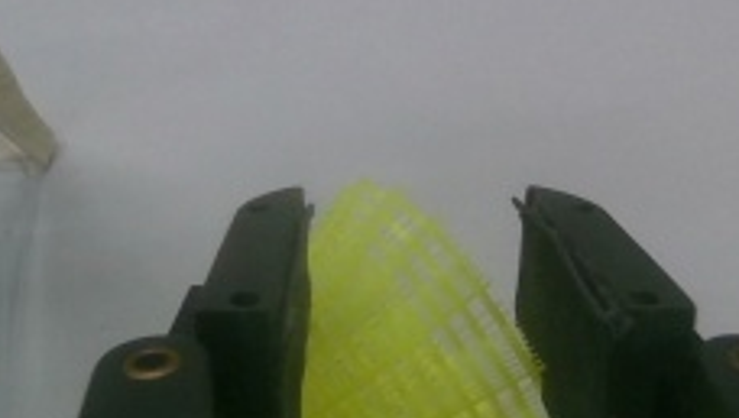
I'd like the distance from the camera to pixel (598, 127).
19.6 centimeters
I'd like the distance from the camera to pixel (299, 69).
20.6 centimeters
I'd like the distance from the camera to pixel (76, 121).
18.8 centimeters
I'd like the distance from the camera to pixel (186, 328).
7.7 centimeters
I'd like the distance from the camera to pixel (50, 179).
17.5 centimeters
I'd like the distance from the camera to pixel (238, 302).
7.7 centimeters
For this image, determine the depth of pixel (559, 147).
19.1 centimeters
